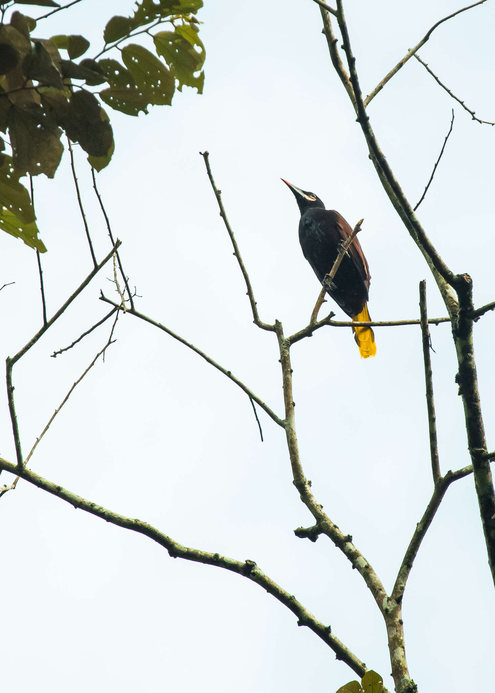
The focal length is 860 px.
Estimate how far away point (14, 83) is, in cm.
135.4
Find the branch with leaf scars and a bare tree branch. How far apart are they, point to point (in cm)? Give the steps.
Branch with leaf scars: pixel (306, 484), depth ≈ 186.5 cm
Bare tree branch: pixel (429, 383), depth ≈ 174.4 cm
Offset across the image ≈ 33.1 cm
Depth offset = 186.5 − 174.4 = 12.1 cm
Distance = √(offset across the image² + depth offset²) = √(33.1² + 12.1²) = 35.2 cm
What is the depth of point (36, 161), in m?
1.371
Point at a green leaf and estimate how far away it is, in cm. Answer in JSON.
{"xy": [35, 140], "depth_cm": 136.5}
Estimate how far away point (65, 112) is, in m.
1.370
